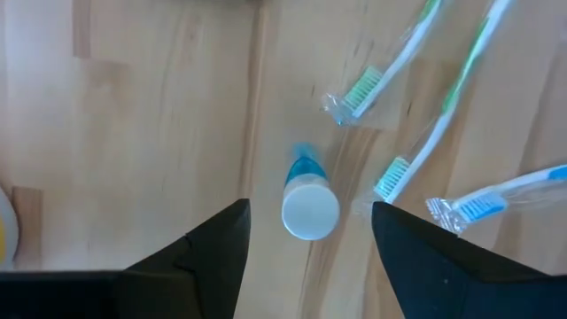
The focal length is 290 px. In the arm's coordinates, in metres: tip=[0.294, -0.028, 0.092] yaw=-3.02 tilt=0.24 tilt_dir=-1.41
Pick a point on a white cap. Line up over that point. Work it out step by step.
White cap: at (309, 202)
Going straight down, the gripper lands at: (308, 199)
Offset right in the picture ≈ 0.001 m
Offset up in the picture ≈ -0.001 m
Picture right, in the arm's axes = (cos(yaw), sin(yaw)) = (cos(-3.02), sin(-3.02)) = (-0.993, -0.121)
Picture up, in the arm's axes = (-sin(yaw), cos(yaw)) = (0.121, -0.993)
Move = offset right × picture right + offset up × picture up = 0.001 × (-0.993, -0.121) + (-0.001) × (0.121, -0.993) = (-0.001, 0.001) m
New position = tip + move = (0.294, -0.028) + (-0.001, 0.001) = (0.293, -0.027) m
Distance to move = √((-0.001)² + 0.001²) = 0.001 m
Lined up before moving (within 0.02 m)? 0.001 < 0.02, so yes
